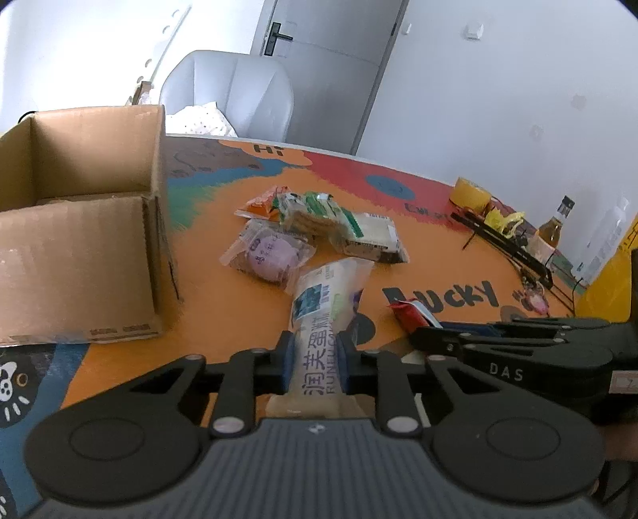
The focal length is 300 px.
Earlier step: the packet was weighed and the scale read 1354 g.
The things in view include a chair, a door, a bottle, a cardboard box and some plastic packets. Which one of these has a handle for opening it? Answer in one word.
Door
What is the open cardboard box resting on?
The colorful table surface
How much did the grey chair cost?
Can't tell from the photo
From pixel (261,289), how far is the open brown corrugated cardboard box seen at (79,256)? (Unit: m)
around 0.147 m
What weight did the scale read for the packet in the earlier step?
1354 g
